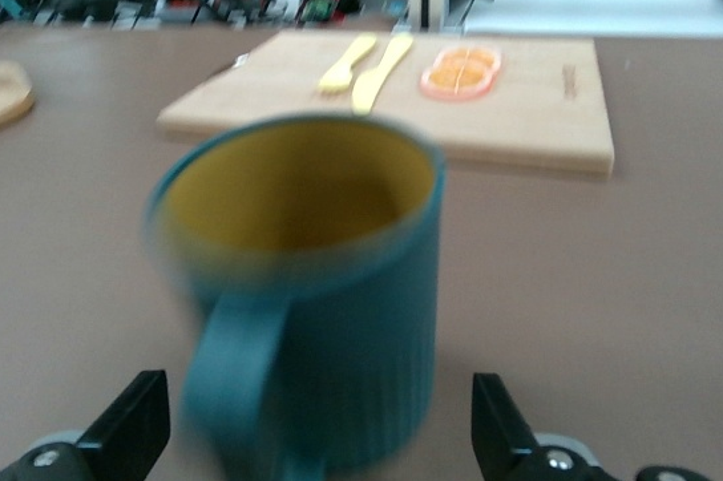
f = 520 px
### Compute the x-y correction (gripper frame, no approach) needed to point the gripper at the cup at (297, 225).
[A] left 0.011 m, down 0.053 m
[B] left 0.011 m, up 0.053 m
[B]

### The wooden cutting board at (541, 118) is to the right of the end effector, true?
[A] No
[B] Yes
[B]

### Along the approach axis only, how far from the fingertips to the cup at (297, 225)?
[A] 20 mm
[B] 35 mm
[B]

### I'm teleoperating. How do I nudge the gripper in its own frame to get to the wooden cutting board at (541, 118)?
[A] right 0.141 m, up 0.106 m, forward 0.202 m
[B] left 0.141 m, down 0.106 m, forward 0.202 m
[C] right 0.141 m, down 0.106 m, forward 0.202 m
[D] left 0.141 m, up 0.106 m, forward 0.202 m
[A]

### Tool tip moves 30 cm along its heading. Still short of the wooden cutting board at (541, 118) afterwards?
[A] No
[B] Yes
[A]

